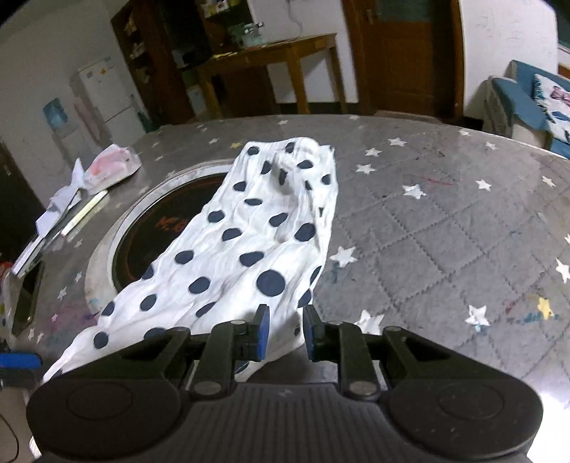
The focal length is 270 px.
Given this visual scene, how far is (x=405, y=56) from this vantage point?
155.3 cm

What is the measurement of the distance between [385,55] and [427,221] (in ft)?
7.12

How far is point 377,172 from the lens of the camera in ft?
0.98

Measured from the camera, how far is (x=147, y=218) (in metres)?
0.37

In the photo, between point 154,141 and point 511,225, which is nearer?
point 511,225

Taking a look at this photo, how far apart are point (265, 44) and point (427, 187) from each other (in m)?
1.70

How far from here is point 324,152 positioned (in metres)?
0.33

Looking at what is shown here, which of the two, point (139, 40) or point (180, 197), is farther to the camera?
point (139, 40)

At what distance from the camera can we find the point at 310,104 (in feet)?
7.06

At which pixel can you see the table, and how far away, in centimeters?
[445,232], 21.5 centimeters

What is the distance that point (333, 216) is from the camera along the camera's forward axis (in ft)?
0.86

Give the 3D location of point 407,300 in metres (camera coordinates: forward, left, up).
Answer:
(0.182, -0.092, -0.040)

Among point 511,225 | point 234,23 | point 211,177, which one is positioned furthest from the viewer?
point 234,23

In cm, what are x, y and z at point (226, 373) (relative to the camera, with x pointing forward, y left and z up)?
(6.3, 1.5, -3.3)

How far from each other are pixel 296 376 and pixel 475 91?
2.14 meters

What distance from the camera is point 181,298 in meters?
0.22

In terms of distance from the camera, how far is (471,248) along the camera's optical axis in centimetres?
19.5

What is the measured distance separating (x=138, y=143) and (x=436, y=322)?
2.883ft
